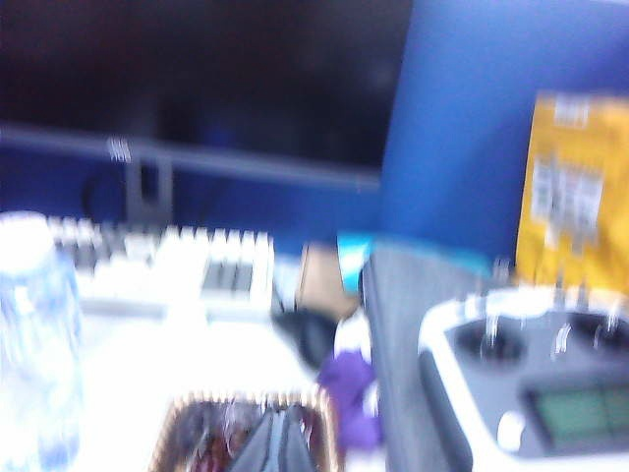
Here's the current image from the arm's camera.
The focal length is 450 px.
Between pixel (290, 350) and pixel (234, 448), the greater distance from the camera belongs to pixel (290, 350).
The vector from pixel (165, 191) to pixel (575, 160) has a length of 0.531 meters.
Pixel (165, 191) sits 0.638 meters from the camera.
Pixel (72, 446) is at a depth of 0.323 meters.
